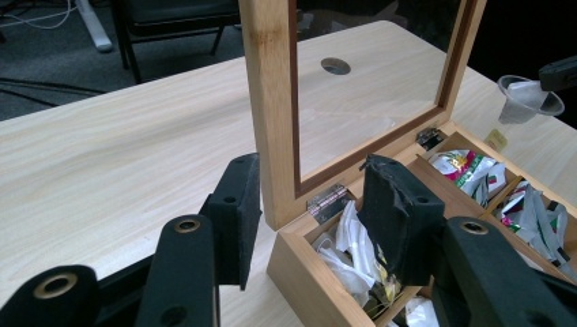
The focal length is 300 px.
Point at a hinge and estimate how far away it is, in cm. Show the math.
Pixel: (327, 203)
Edges: (323, 193), (336, 213)
Size in the image = sqrt((336 - 323)^2 + (213 - 193)^2) = 24 px
Physical size ≈ 1.7 cm
Distance from the camera = focal length * physical size / size in the image = 300 * 1.7 / 24 = 21.2 cm
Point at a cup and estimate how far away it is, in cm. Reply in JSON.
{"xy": [531, 101], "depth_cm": 32.5}
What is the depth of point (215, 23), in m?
1.01
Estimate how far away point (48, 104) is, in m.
1.14
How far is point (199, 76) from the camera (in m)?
0.40
